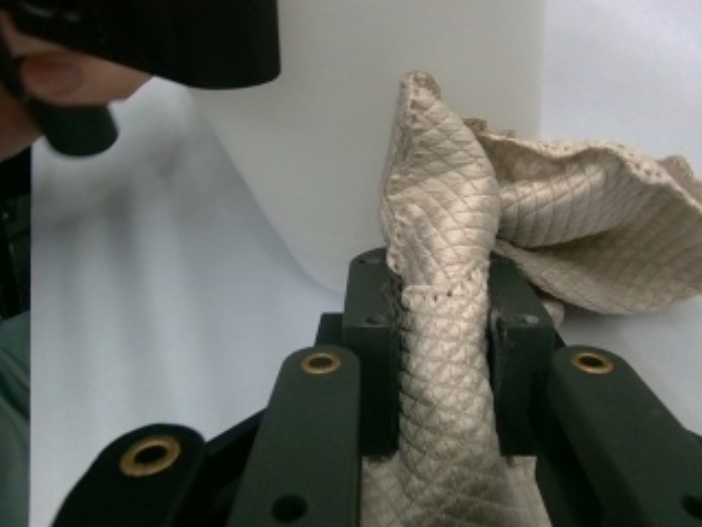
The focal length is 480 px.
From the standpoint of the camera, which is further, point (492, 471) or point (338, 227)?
point (338, 227)

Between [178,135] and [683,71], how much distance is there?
0.205 m

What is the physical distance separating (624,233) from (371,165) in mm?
54

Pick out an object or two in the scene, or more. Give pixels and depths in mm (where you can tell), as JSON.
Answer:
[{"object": "cloth", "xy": [442, 330], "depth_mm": 80}, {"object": "cylinder", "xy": [365, 132]}]

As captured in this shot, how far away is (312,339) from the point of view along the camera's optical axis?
5.64 inches

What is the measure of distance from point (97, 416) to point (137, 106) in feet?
0.538

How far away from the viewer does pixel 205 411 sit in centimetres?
14.1

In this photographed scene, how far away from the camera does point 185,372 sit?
15.1cm

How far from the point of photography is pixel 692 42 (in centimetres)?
16.0

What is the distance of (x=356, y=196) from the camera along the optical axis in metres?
0.116

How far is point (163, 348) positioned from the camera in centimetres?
15.8

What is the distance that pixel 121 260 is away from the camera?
0.616 feet

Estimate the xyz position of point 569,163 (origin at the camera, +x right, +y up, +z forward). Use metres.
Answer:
(0.042, 0.019, 0.088)

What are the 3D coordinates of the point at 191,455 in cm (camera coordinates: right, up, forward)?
(-1.9, -2.3, 5.8)

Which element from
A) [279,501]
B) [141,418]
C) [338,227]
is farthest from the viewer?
[141,418]

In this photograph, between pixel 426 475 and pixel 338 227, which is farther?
pixel 338 227

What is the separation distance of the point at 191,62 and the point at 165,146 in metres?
0.166

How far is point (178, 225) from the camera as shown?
0.621 ft
